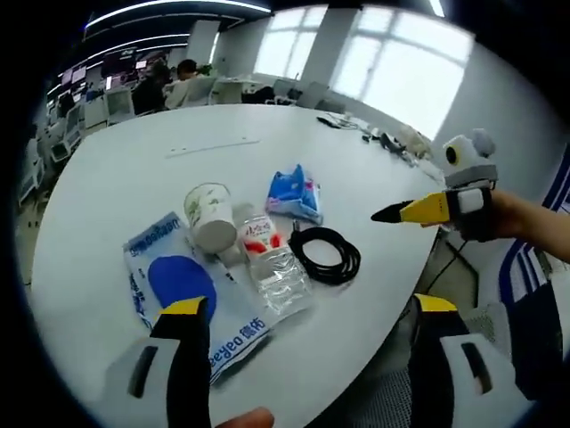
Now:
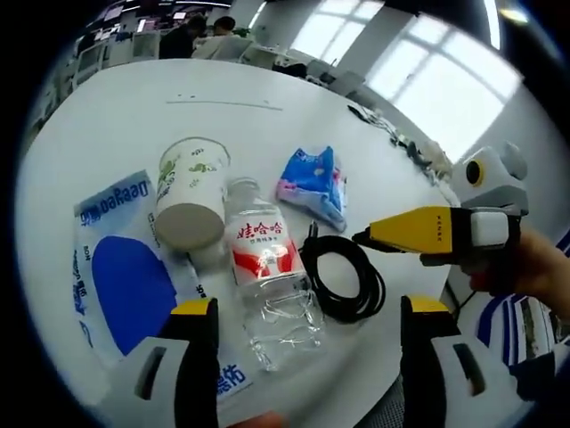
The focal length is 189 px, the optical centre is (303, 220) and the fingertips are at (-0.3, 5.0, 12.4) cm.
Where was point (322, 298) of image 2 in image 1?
[311, 270]
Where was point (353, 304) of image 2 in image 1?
[339, 271]
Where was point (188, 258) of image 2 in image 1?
[217, 257]
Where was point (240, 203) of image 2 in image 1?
[243, 217]
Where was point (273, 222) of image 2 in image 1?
[265, 223]
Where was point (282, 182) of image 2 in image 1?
[269, 199]
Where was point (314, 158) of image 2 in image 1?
[289, 176]
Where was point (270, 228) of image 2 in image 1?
[263, 226]
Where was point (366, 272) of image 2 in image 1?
[344, 247]
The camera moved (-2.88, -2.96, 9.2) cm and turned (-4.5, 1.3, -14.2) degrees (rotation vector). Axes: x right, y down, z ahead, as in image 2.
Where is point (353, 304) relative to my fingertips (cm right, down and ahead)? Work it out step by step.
Same point in image 1: (339, 271)
Lens distortion: too large to triangulate
Depth ≈ 18.1 cm
Right of the camera ≈ 5.2 cm
Down from the camera ≈ 8.9 cm
Offset = (right, down, depth) - fingertips = (5.2, 8.9, 18.1) - (-0.3, 5.0, 12.4) = (5.5, 3.9, 5.7) cm
Between the fingers? no
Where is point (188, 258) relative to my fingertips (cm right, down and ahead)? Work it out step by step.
Same point in image 1: (217, 257)
Lens distortion: too large to triangulate
Depth ≈ 13.1 cm
Right of the camera ≈ -9.4 cm
Down from the camera ≈ 3.1 cm
Offset = (right, down, depth) - fingertips = (-9.4, 3.1, 13.1) - (-0.3, 5.0, 12.4) = (-9.1, -1.9, 0.7) cm
Between the fingers? no
